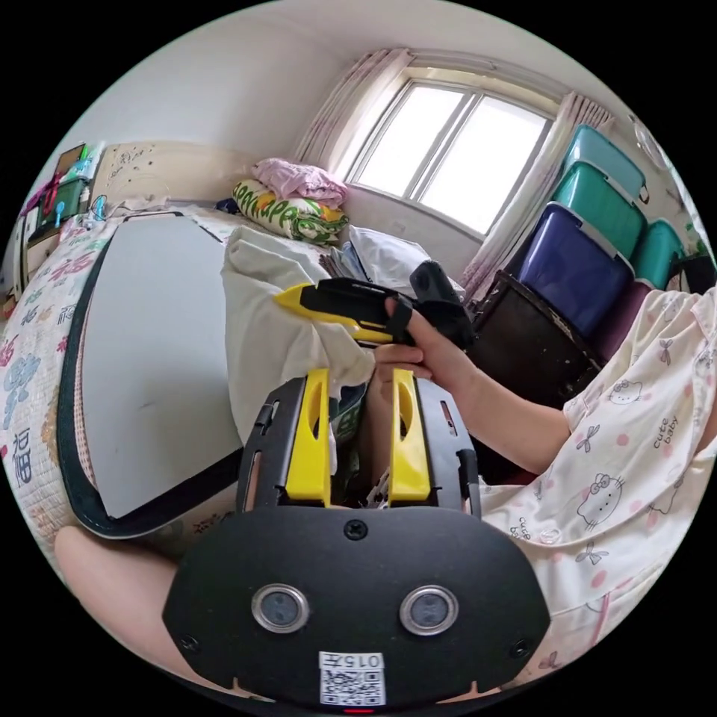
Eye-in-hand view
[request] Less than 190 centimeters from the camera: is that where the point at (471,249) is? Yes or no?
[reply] No
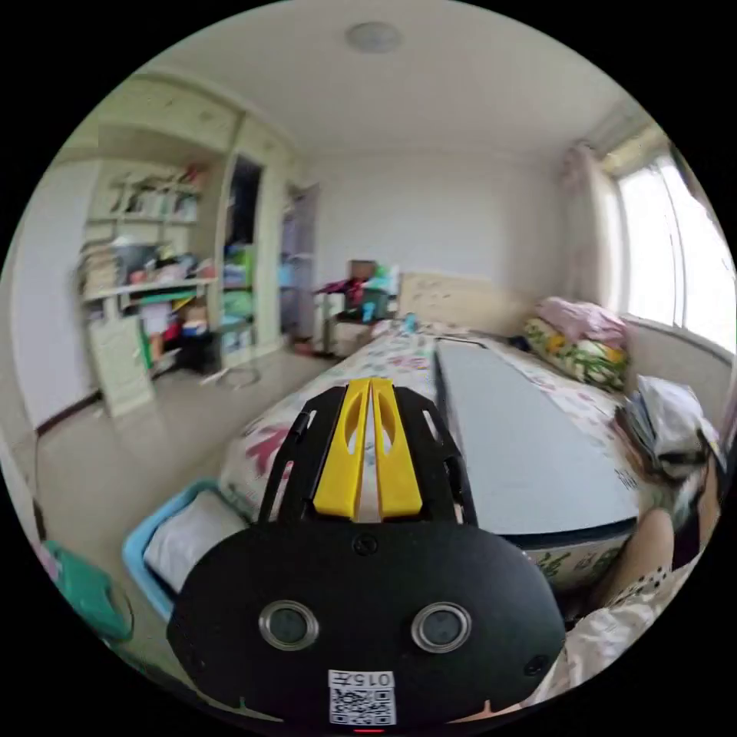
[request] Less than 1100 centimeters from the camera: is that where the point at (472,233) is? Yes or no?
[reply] Yes
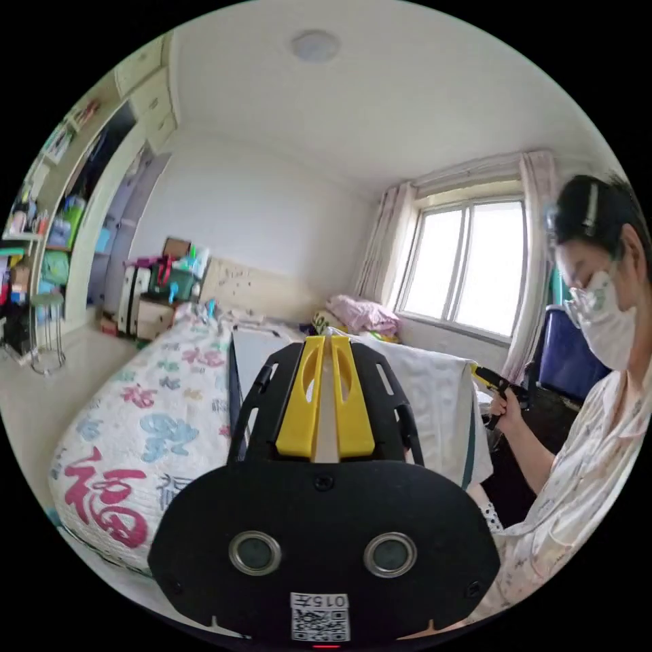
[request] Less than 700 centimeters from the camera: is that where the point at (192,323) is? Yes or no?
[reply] Yes
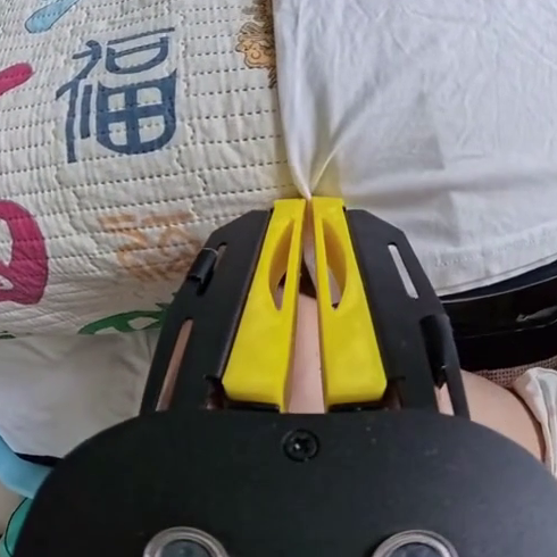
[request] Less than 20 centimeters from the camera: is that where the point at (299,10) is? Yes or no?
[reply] No
